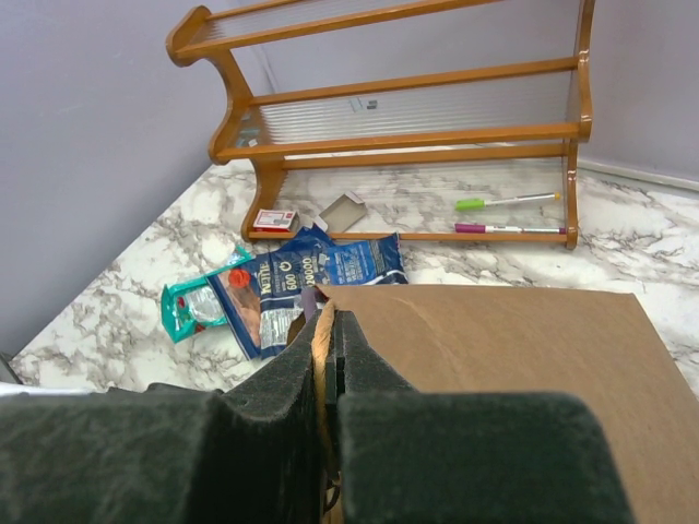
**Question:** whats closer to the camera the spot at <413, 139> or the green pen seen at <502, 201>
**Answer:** The spot at <413, 139>.

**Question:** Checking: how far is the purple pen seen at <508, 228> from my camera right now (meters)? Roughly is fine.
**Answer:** Around 0.57 m.

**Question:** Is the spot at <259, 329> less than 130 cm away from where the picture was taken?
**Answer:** Yes.

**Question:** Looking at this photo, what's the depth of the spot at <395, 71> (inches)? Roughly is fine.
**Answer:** Approximately 29 in.

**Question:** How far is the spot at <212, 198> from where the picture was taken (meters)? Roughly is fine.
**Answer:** Looks like 0.83 m.

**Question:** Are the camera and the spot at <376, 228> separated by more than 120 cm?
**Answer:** No.

